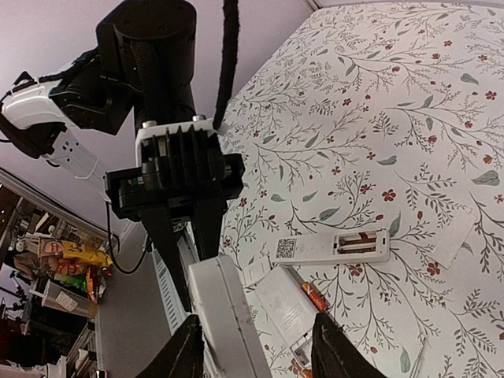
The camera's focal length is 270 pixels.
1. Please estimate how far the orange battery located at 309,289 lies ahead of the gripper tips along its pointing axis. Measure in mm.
about 154 mm
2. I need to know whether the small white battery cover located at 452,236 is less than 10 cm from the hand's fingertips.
no
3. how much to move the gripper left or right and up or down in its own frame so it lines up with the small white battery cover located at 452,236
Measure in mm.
right by 200 mm; down by 50 mm
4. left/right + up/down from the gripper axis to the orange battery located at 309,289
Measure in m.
right by 0.065 m; down by 0.146 m
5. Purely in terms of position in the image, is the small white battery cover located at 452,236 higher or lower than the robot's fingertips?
higher
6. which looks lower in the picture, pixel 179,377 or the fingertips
pixel 179,377
